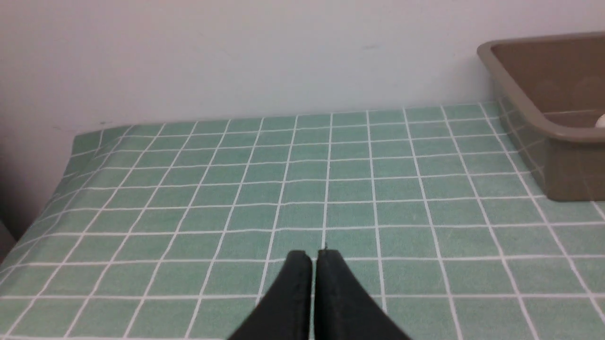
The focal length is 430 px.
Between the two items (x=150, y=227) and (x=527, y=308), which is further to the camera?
(x=150, y=227)

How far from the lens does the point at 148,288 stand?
351 mm

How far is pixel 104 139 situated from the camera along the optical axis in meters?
0.59

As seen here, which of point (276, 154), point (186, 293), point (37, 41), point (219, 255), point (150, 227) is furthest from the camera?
point (37, 41)

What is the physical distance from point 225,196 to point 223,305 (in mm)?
141

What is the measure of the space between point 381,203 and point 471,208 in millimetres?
81

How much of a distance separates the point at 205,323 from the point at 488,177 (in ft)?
0.99

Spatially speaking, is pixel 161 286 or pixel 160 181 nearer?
pixel 161 286

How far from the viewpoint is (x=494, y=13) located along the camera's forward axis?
1.623 ft

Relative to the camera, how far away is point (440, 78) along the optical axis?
547 mm

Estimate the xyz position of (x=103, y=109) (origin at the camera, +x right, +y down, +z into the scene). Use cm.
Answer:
(-28.0, -9.2, 59.7)

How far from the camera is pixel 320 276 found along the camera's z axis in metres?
0.10

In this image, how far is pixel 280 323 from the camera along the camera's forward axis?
3.09 inches

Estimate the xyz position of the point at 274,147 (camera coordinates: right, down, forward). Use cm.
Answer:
(-3.7, -3.4, 51.8)

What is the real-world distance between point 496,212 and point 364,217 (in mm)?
118

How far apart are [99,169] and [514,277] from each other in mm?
452

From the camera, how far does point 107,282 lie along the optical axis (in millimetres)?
361

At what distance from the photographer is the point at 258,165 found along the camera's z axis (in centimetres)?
48.8

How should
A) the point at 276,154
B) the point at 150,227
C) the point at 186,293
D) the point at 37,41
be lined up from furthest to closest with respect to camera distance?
the point at 37,41
the point at 276,154
the point at 150,227
the point at 186,293

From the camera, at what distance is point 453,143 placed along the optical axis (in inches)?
19.11

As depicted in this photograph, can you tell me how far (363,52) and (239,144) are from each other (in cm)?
19.2

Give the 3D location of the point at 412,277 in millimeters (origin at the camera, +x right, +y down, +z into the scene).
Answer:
(85, 80, 334)
